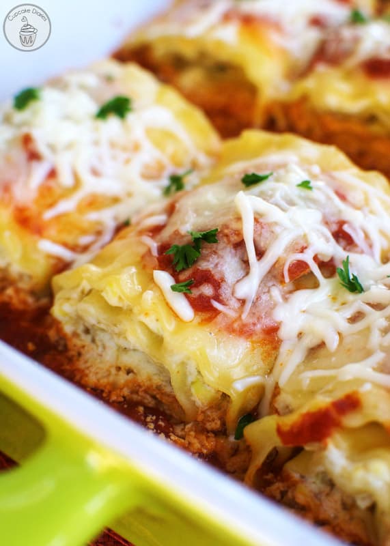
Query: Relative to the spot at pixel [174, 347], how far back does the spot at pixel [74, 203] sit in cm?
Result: Close to 5.4 centimetres.
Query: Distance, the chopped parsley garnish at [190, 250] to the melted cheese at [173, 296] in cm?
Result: About 1.4 centimetres apart.
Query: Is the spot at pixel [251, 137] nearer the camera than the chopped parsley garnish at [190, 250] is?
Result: No
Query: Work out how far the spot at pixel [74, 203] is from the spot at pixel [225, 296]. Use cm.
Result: Roughly 7.3 centimetres in a straight line.
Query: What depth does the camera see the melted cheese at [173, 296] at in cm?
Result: I'd estimate 24.1 centimetres.
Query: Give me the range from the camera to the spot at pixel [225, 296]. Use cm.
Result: About 24.2 centimetres from the camera.
